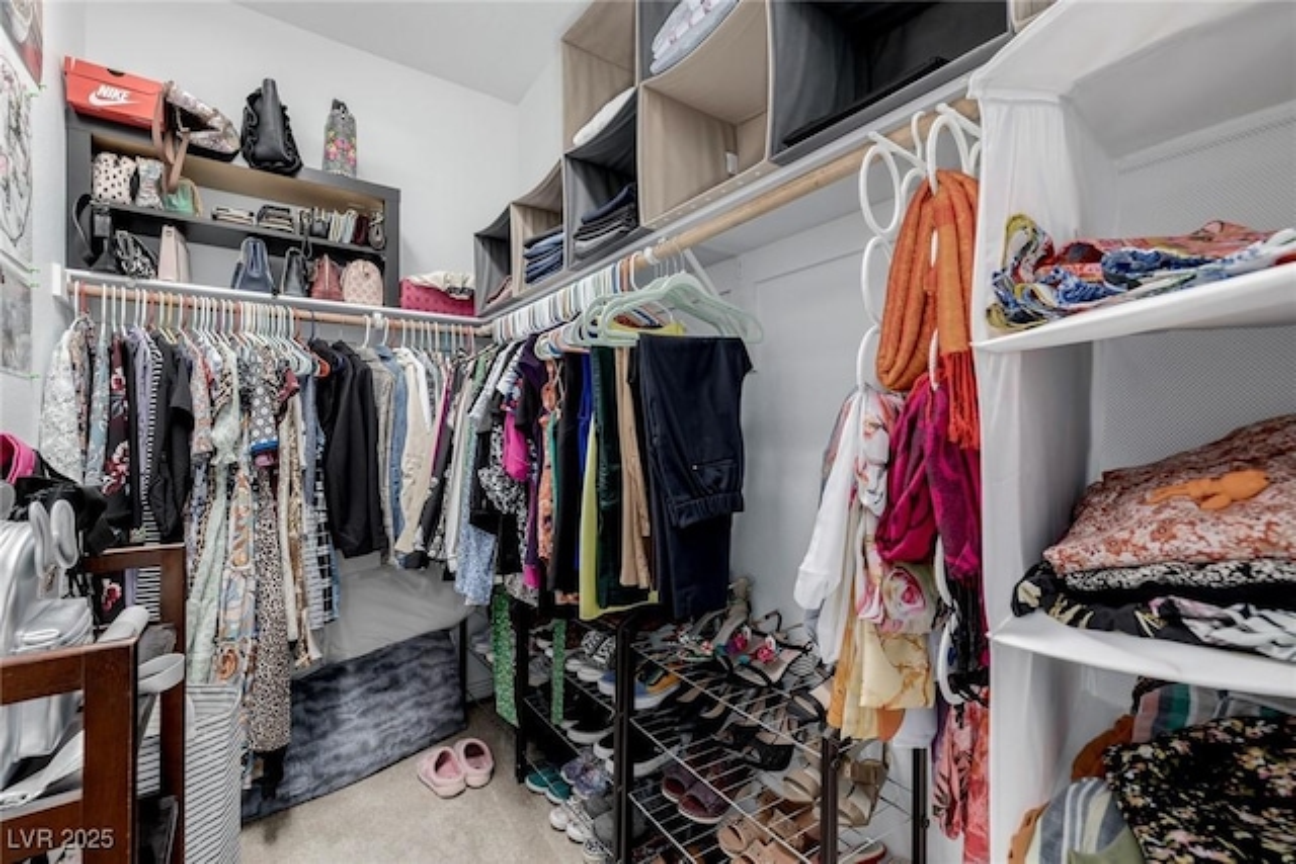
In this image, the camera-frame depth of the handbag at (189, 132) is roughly 226 centimeters.
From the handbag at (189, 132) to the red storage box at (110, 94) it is 25 centimeters.
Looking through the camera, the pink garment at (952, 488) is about 102 centimeters away.
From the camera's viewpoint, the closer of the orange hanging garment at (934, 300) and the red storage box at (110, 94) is the orange hanging garment.
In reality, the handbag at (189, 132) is 31 centimeters wide.
